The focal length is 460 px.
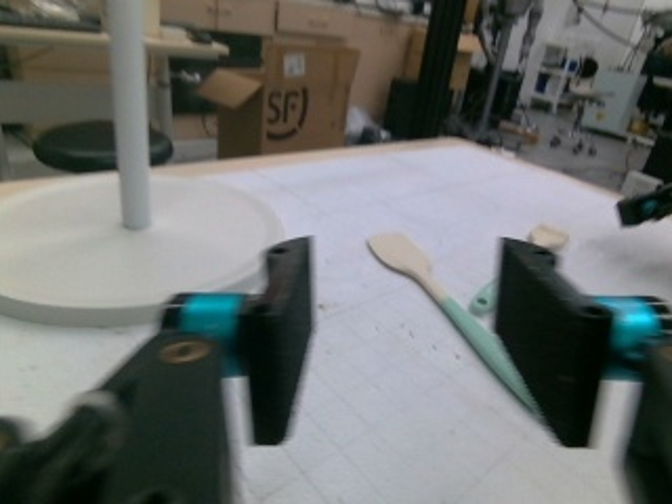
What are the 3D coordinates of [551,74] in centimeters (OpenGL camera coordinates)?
(245.1, 201.9, -502.2)

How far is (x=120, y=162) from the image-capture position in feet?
1.01

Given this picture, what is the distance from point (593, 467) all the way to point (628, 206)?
10.89 inches

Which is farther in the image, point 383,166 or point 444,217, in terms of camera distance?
point 383,166

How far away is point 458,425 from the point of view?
216 mm

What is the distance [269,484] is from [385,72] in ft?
11.66

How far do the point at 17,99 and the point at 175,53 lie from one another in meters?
0.63

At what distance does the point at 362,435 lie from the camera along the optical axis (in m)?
0.21

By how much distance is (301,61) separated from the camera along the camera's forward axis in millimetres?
1775

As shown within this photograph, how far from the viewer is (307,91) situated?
1.86 meters

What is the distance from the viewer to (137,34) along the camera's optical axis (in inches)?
10.84

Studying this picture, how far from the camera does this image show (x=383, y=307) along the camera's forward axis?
0.974ft

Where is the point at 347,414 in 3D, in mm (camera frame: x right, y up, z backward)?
(6, -77, -216)

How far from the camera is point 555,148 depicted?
3.80m

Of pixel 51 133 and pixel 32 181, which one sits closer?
pixel 32 181

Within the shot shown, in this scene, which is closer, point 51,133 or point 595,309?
point 595,309

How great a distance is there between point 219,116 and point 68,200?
1.66 metres

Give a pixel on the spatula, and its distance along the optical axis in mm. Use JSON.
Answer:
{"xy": [421, 269], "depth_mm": 345}
